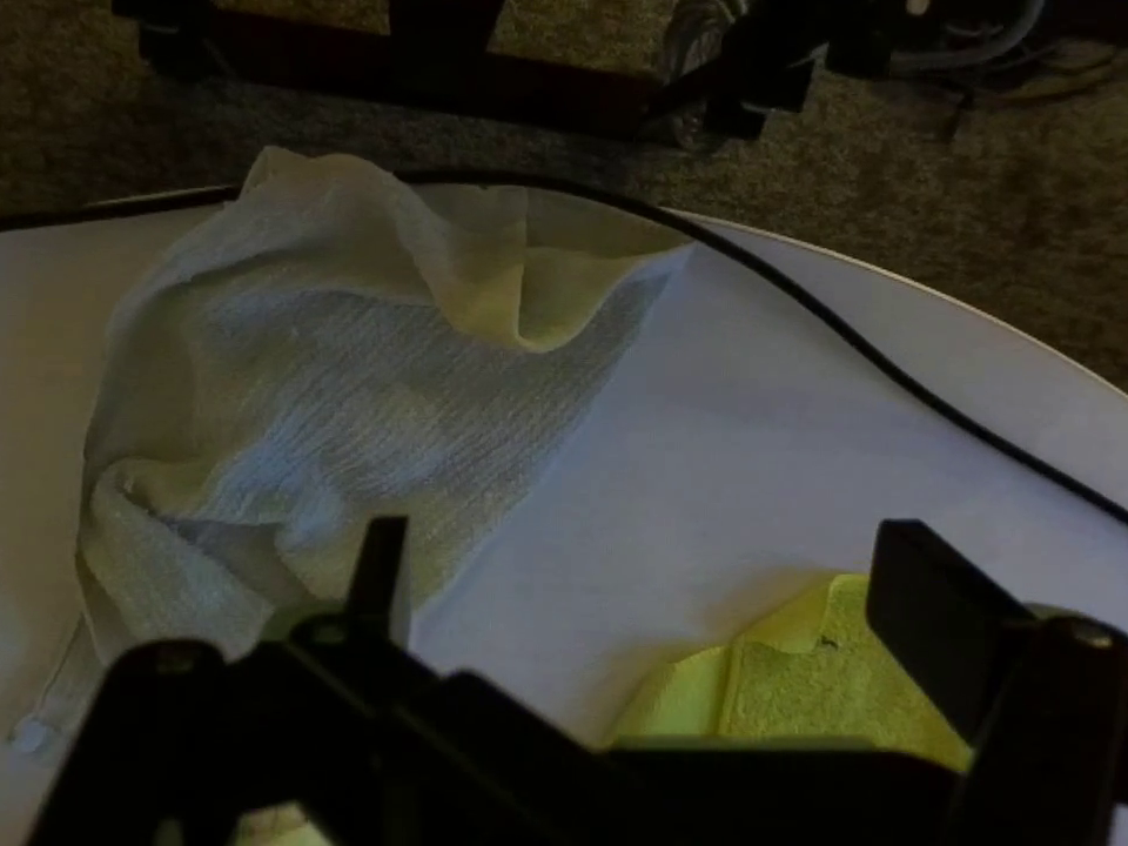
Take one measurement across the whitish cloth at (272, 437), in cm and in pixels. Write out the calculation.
Real size ≈ 18.6 cm
Edges: (110, 322), (457, 568)
Apparent size = √((457 − 110)² + (568 − 322)²) = 425 px
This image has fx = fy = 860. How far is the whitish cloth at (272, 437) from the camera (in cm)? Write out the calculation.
Depth = focal length × real size / apparent size = 860 × 18.6 / 425 = 37.6 cm
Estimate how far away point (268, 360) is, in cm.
37.6
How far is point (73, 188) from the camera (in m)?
1.10
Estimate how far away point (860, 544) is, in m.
0.41
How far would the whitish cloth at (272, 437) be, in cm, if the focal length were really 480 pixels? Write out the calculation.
Depth = focal length × real size / apparent size = 480 × 18.6 / 425 = 21.0 cm
